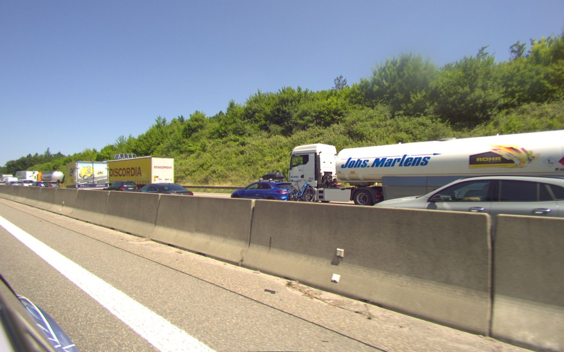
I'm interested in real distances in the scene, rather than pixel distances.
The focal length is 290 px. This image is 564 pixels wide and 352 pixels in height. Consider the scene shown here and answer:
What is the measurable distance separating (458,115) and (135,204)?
30.2 meters

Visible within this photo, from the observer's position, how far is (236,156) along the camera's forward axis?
43.2 metres

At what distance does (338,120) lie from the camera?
38110 mm

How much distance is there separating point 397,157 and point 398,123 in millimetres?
18315

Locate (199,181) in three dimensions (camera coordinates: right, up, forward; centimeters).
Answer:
(-1124, -85, 4200)

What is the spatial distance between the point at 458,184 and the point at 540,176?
48.3 inches

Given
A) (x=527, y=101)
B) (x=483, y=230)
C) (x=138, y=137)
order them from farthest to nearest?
(x=138, y=137)
(x=527, y=101)
(x=483, y=230)

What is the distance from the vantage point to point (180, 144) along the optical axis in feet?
204

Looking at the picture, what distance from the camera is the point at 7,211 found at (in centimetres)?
1424

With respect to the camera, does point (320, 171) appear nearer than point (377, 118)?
Yes

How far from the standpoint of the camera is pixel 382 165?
572 inches

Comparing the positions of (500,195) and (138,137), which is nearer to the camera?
(500,195)

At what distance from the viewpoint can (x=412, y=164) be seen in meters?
13.6

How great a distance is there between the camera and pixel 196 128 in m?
61.7

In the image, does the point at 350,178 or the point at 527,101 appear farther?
the point at 527,101

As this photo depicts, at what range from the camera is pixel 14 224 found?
9891 millimetres

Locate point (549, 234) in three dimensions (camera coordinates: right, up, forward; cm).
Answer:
(246, -52, 265)

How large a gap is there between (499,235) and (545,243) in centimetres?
34

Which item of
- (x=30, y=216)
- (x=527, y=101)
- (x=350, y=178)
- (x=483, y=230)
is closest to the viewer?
(x=483, y=230)

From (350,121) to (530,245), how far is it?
32346 mm

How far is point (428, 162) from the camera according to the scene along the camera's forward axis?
43.3 ft

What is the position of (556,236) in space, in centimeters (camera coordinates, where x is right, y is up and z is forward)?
(249, -54, 262)

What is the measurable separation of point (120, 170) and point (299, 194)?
99.1 feet
